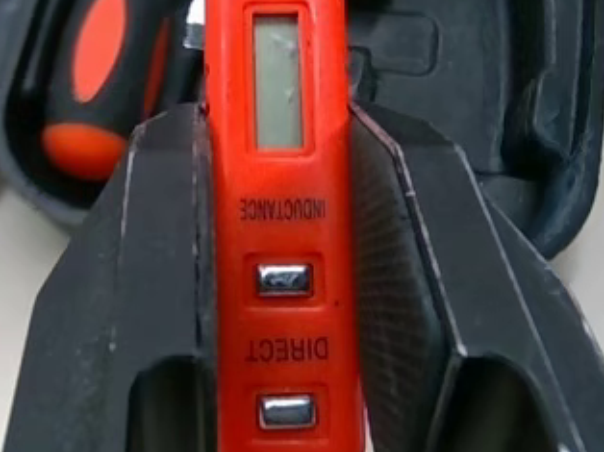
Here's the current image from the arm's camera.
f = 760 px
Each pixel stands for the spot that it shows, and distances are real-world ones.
**Question:** how far is it the spot at x=356, y=187 to the spot at x=197, y=406
Round it.
**Answer:** Taking depth into account, the spot at x=356, y=187 and the spot at x=197, y=406 are 3 cm apart.

**Question:** depth from camera for the spot at x=377, y=385
Round it.
**Answer:** From the lens, the spot at x=377, y=385 is about 8 cm away.

**Question:** At what distance from the camera does the spot at x=356, y=187 appear? Round it.
**Answer:** The camera is separated from the spot at x=356, y=187 by 9 cm.

**Question:** Work out how far the spot at x=77, y=49 is from the camera's viewpoint. Round it.
**Answer:** The camera is separated from the spot at x=77, y=49 by 17 cm.

**Question:** How much distance lies between the spot at x=377, y=385 and the spot at x=50, y=337, point to point? Round it.
**Answer:** Taking depth into account, the spot at x=377, y=385 and the spot at x=50, y=337 are 3 cm apart.

**Question:** Is the separation between the spot at x=466, y=297 and the camera under 3.4 cm?
**Answer:** no

**Question:** Estimate the true distance between the spot at x=466, y=297 and the spot at x=553, y=18. Round it.
**Answer:** The segment joining the spot at x=466, y=297 and the spot at x=553, y=18 has a length of 15 cm.

